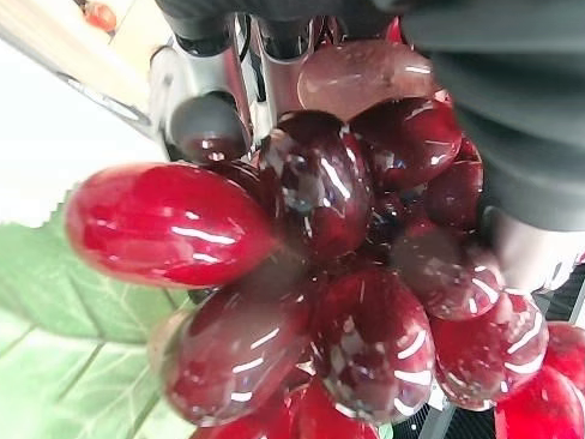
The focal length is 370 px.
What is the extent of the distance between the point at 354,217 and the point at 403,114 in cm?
3.1

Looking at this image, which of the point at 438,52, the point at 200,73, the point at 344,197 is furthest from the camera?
the point at 200,73

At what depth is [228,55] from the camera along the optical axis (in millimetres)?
115

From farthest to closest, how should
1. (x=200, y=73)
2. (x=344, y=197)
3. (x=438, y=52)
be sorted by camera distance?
(x=200, y=73) > (x=344, y=197) > (x=438, y=52)

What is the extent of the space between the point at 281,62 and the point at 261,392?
0.317 ft

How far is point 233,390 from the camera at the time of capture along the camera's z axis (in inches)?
3.04

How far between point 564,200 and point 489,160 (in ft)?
0.045

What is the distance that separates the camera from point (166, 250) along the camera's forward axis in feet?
0.259

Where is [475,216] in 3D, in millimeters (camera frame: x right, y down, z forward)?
(41, -1, 81)

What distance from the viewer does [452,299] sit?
0.076m

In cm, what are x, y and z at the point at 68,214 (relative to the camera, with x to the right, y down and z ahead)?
(-4.5, -0.1, 8.2)

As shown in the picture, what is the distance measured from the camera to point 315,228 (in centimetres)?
8.2

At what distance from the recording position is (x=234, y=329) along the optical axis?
0.079 m

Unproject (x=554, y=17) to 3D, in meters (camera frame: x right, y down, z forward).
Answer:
(0.031, -0.024, 0.043)

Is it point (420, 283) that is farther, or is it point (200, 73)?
point (200, 73)

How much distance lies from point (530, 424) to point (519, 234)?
0.058m

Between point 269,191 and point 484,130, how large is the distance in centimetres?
4.5

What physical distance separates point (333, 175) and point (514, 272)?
4.4cm

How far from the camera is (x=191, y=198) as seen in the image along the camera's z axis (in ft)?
0.266

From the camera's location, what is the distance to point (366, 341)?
72 millimetres

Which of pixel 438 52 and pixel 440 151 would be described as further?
pixel 440 151

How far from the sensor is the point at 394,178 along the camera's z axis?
0.303ft
